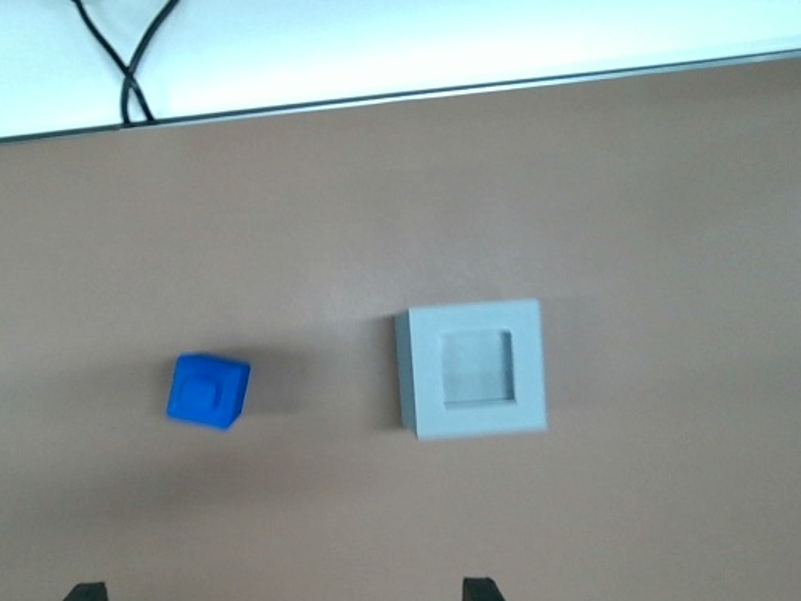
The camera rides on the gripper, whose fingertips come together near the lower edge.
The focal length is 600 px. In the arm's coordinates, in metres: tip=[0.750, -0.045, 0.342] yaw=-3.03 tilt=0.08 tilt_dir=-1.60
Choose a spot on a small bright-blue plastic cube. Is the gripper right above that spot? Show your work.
Small bright-blue plastic cube: pixel (209, 384)
Going straight down, the gripper lands at: (315, 417)
Error right in the image ≈ -0.074 m
Error up in the image ≈ 0.032 m
Image right, in the arm's axes = (cos(yaw), sin(yaw)) = (cos(-3.03), sin(-3.03)) = (-0.994, -0.111)
Image up, in the arm's axes = (-sin(yaw), cos(yaw)) = (0.111, -0.994)
Move = error right × image right + error up × image up = -0.074 × (-0.994, -0.111) + 0.032 × (0.111, -0.994) = (0.077, -0.024) m
Goal = tip + move = (0.750, -0.045) + (0.077, -0.024) = (0.827, -0.069) m
Distance to move = √(0.077² + (-0.024)²) = 0.081 m
Lined up (within 0.02 m)? 0.081 ≥ 0.02, so no
